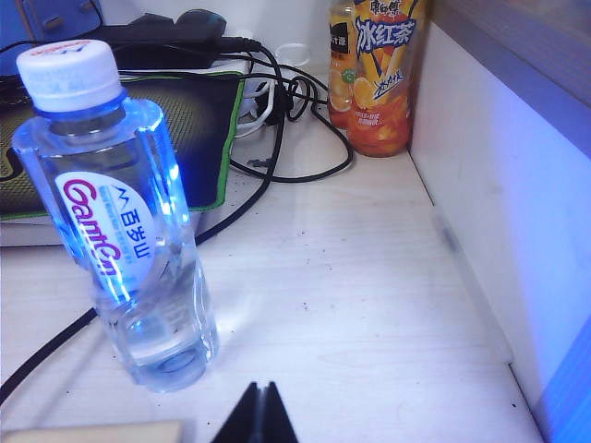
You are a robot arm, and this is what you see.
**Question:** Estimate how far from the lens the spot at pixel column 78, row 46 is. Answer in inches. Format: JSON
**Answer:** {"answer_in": 6.0}

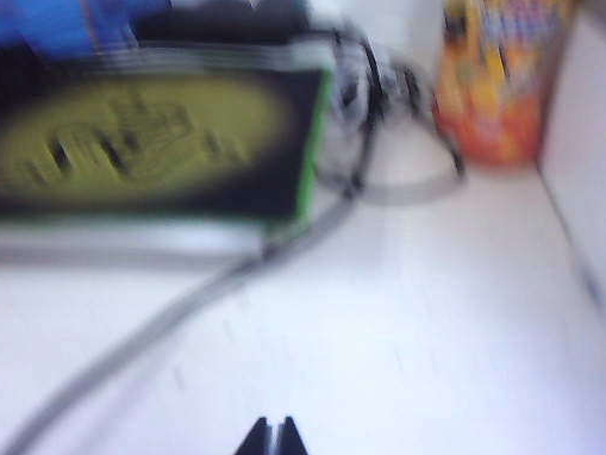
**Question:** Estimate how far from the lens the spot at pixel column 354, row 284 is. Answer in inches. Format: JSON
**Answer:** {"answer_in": 13.2}

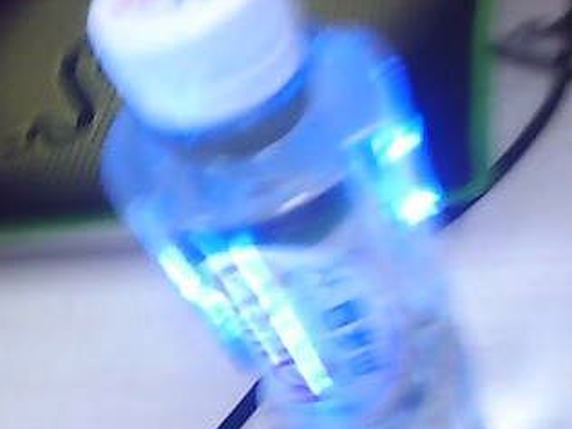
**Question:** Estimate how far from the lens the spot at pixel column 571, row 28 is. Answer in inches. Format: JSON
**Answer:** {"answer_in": 14.9}

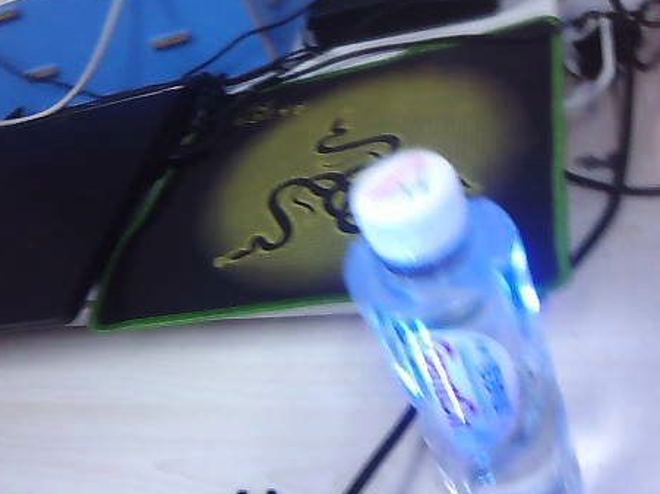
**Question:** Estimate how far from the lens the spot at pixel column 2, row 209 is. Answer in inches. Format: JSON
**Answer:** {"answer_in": 19.3}

